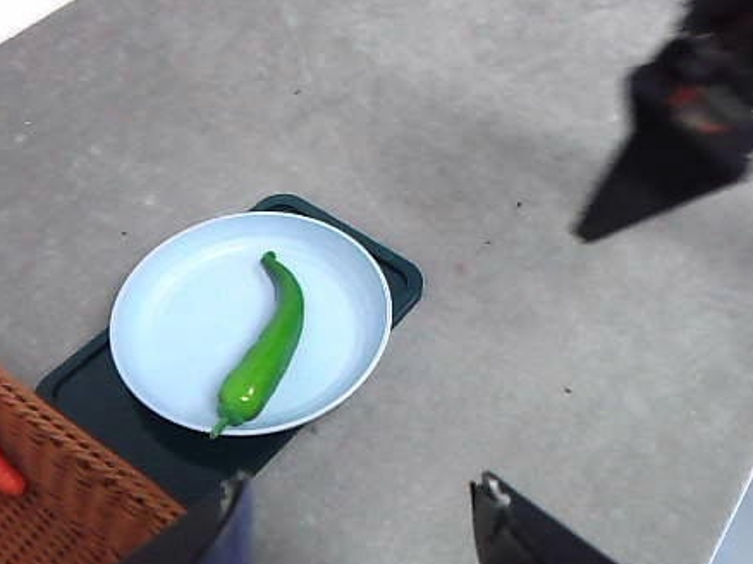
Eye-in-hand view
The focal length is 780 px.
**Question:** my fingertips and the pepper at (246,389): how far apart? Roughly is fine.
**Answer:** 16 inches

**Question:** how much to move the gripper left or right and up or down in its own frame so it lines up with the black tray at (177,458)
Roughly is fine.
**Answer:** 5 inches to the left, 7 inches down

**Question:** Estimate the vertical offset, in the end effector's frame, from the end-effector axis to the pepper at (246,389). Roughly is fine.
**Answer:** 5 inches down

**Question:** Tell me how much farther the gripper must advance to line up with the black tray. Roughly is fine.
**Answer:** 14 inches

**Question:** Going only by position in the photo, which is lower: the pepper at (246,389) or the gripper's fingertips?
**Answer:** the gripper's fingertips

